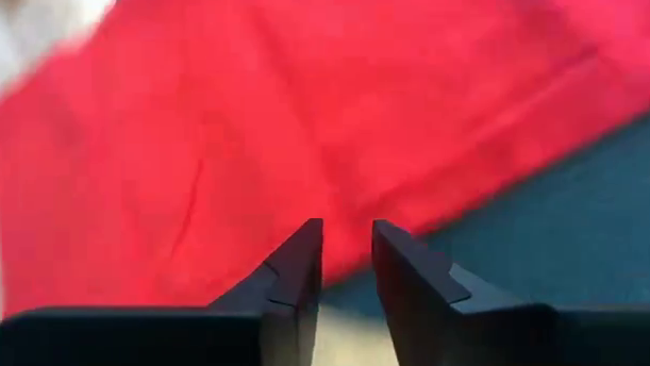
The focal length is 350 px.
<question>I'm checking: point (364, 69) further than 73 mm from the camera?</question>
<answer>yes</answer>
<question>How far does the camera sit from point (586, 252)? Give it in millimetres.</question>
<answer>120 mm</answer>
<question>Tell me: point (448, 213) or point (48, 95), which is nearer the camera?</question>
<answer>point (448, 213)</answer>
<question>Estimate the real-world distance between point (396, 209) and point (586, 252). Give it in millimetres.</question>
<answer>68 mm</answer>
